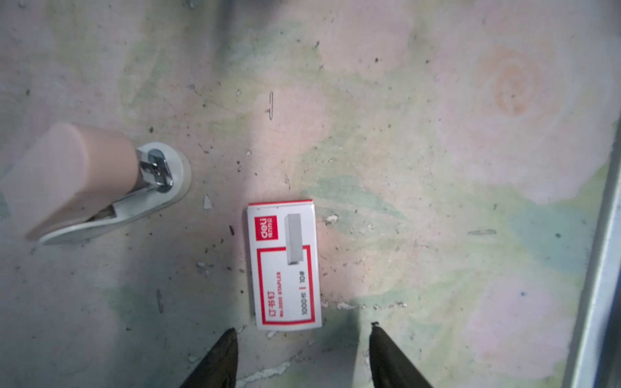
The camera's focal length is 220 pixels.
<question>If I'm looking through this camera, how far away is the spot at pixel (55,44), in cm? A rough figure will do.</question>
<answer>11</answer>
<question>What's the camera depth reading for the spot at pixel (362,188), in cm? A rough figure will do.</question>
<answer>11</answer>
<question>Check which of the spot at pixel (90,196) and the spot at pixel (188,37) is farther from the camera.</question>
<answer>spot at pixel (188,37)</answer>
